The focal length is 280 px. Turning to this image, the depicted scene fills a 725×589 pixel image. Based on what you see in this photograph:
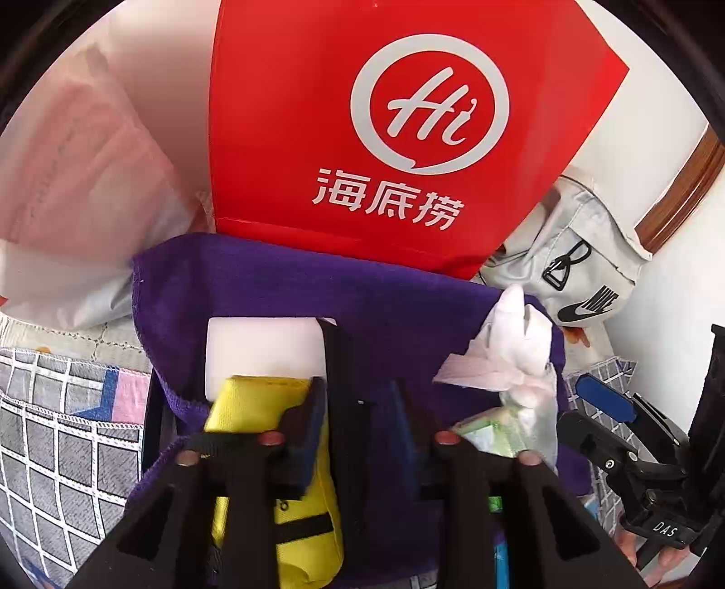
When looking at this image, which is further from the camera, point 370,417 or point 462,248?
point 462,248

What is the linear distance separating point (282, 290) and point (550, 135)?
0.685 ft

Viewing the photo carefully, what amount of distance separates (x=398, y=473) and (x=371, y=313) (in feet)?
0.389

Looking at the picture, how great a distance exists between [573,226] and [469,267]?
0.126 meters

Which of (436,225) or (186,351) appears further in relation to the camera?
(436,225)

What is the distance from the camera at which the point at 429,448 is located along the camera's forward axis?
7.6 cm

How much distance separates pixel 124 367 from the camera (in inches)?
5.47

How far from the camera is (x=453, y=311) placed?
235 millimetres

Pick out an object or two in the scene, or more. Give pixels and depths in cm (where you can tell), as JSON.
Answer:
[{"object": "red paper bag", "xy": [398, 127], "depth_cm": 11.8}, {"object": "white foam block", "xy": [263, 350], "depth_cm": 14.9}, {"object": "yellow pouch", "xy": [253, 403], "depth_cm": 10.4}, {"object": "purple towel", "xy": [281, 290], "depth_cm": 18.8}, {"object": "translucent plastic bag", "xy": [68, 190]}, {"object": "checked cloth", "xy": [50, 445]}]

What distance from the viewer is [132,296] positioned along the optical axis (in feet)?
0.392

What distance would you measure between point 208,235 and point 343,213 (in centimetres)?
9.4

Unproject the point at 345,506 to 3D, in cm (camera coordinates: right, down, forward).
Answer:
(-0.6, 9.1, 11.0)

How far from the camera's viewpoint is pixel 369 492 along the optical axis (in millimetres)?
150

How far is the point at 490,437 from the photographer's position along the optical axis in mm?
149

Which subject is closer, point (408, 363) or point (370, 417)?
point (370, 417)

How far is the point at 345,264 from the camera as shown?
0.646ft

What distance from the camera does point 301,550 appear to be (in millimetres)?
92

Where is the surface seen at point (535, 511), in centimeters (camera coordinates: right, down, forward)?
(4.3, 4.8, 4.4)
